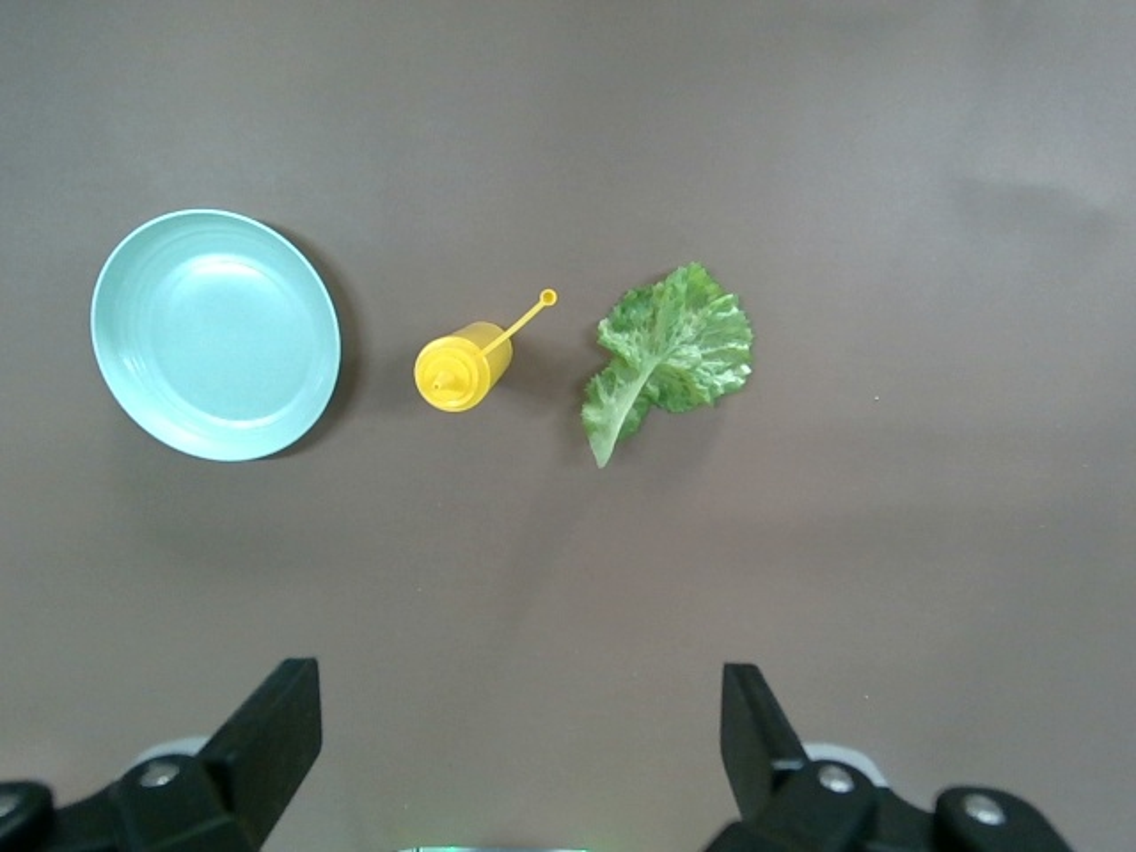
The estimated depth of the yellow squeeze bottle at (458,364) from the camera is 0.416 meters.
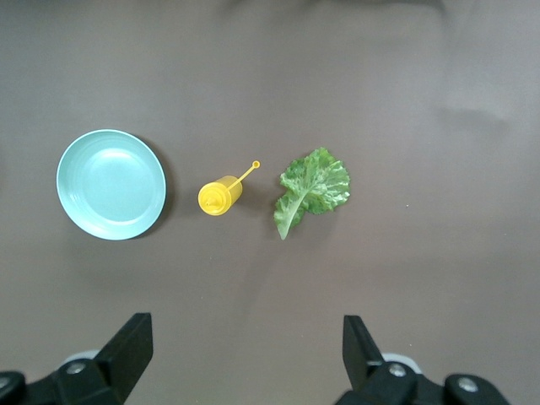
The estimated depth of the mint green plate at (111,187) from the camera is 0.602 meters.
